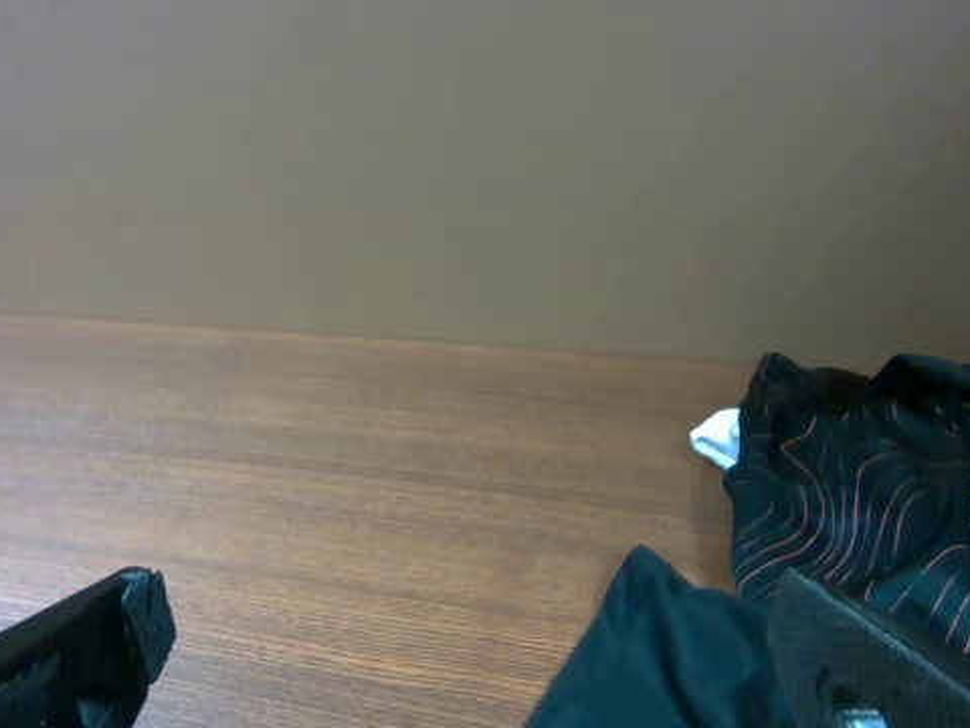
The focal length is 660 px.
**Measuring sideways from the black fabric at (667, 666), which edge of the frame, right or left, could a ruler reach in the shortest distance?**
right

**In normalised coordinates running from -1 at the right edge to +1 at the left edge, is the black fabric at (667, 666)'s horizontal coordinate negative or positive?**
negative

**Is the left half of the image free of the white cloth at (716, 433)?**
yes

**After a horizontal flip (left swapped with right), which half of the image would the part of the black garment at (924, 486) be in, right or left?**
left

